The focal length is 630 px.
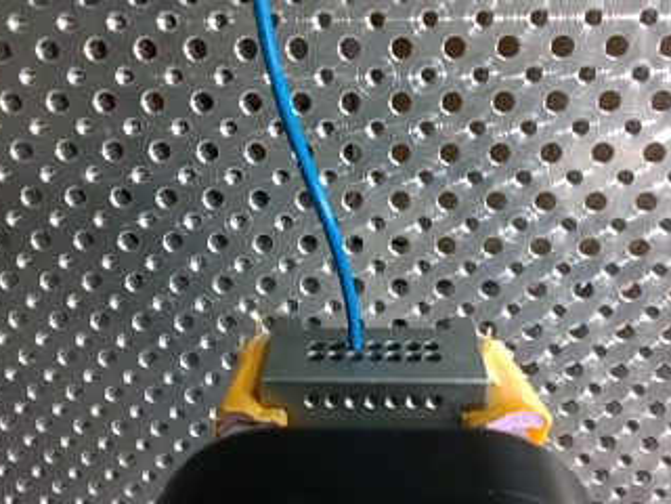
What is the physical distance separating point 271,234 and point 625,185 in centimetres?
15.0

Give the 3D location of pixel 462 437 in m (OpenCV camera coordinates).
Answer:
(0.017, 0.024, 0.082)

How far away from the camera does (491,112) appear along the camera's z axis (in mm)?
249

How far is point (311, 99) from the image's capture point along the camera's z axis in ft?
0.837

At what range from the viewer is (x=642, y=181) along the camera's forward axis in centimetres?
25.2

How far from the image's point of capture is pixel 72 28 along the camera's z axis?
25.6 centimetres

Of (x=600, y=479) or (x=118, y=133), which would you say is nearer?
(x=118, y=133)

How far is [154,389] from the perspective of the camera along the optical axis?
31.9 cm

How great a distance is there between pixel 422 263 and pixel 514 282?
0.041 m

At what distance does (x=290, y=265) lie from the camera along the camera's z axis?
0.939 feet

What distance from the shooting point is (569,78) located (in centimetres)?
24.1

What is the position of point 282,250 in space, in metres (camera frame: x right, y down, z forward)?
(-0.024, 0.000, 0.280)

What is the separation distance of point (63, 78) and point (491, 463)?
0.804 ft

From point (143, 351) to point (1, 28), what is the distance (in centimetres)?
15.0

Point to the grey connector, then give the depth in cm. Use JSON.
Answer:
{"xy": [374, 368], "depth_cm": 11.6}

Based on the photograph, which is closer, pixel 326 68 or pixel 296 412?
pixel 296 412

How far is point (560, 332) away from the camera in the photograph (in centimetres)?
28.0

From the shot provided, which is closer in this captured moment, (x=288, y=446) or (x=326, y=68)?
(x=288, y=446)
